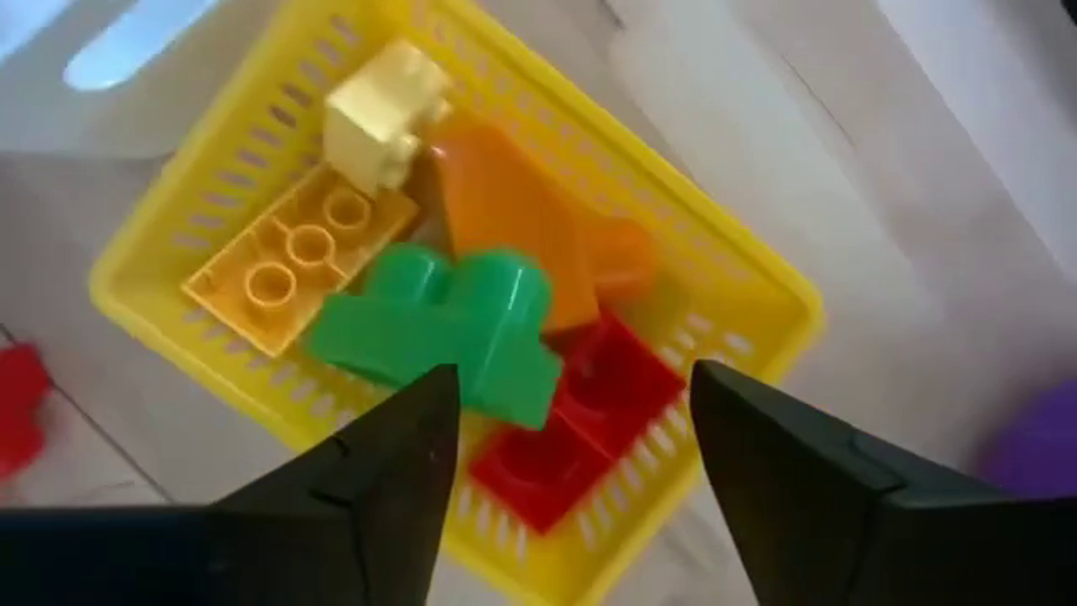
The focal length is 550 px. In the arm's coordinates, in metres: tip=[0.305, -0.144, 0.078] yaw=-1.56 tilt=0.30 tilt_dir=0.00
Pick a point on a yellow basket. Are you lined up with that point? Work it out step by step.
Yellow basket: pixel (739, 288)
Spot straight below the gripper: (572, 354)
Gap right in the picture ≈ 0.048 m
Gap up in the picture ≈ 0.019 m
Picture right, in the arm's axes = (cos(yaw), sin(yaw)) = (cos(-1.56), sin(-1.56)) = (0.011, -1.000)
Picture up, in the arm's axes = (-sin(yaw), cos(yaw)) = (1.000, 0.011)
Move = gap right × picture right + gap up × picture up = 0.048 × (0.011, -1.000) + 0.019 × (1.000, 0.011) = (0.020, -0.048) m
Target = tip + move = (0.305, -0.144) + (0.020, -0.048) = (0.325, -0.192) m
Length of the move = √(0.020² + (-0.048)²) = 0.052 m
Lined up (within 0.02 m)? 0.052 ≥ 0.02, so no
